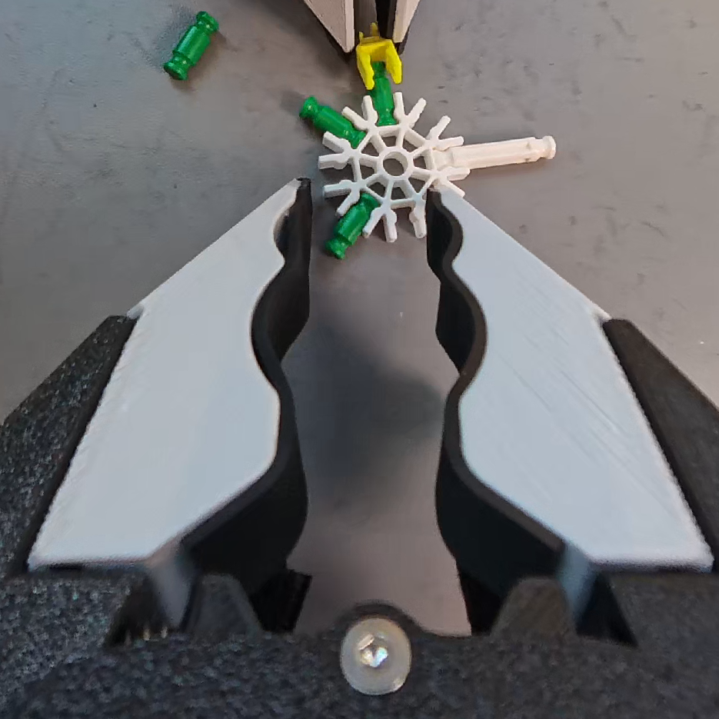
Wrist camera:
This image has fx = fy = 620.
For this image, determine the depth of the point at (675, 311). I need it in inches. Approximately 6.5 in
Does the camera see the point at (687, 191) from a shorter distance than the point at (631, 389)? No
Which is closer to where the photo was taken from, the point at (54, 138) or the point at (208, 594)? The point at (208, 594)
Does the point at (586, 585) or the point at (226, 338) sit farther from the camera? The point at (226, 338)
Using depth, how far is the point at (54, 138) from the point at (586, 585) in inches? Approximately 5.8 in
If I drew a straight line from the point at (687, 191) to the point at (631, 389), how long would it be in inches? Approximately 4.3 in
